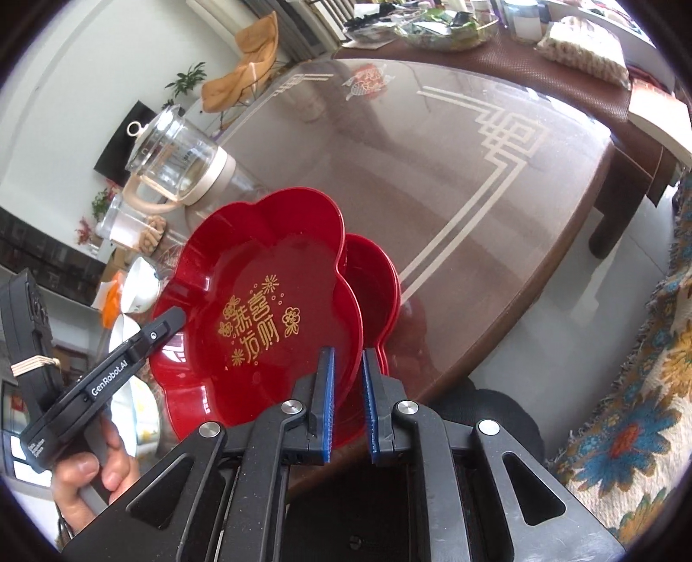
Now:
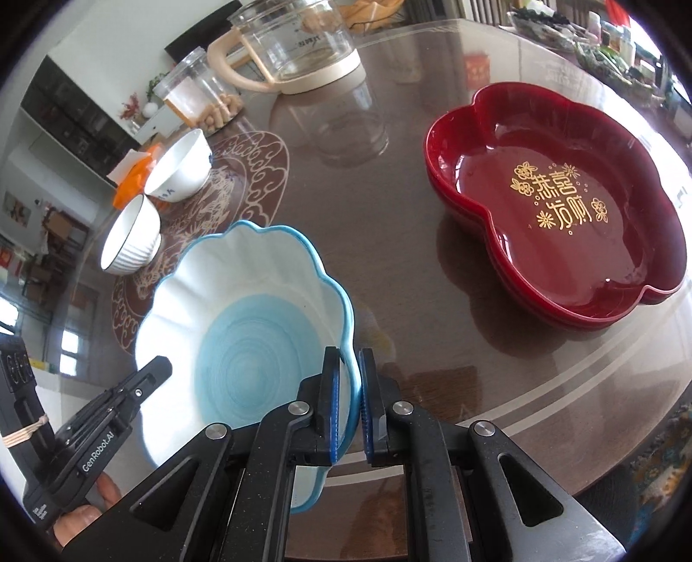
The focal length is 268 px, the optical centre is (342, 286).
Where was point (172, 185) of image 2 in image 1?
[138, 301]
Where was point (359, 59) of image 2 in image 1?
[226, 154]
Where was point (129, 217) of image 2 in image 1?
[118, 331]
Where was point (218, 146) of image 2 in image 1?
[159, 261]
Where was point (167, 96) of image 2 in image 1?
[111, 236]
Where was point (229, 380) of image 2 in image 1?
hidden
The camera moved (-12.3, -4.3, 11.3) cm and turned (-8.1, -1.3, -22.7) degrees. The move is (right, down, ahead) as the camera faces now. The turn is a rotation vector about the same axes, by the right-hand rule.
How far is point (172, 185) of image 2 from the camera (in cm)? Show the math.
In image 1: (138, 301)
Lens distortion: too large to triangulate
Depth by eye ≈ 26.0 cm
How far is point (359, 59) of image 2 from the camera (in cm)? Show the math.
In image 1: (226, 154)
Lens distortion: too large to triangulate
Depth by eye ≈ 30.9 cm
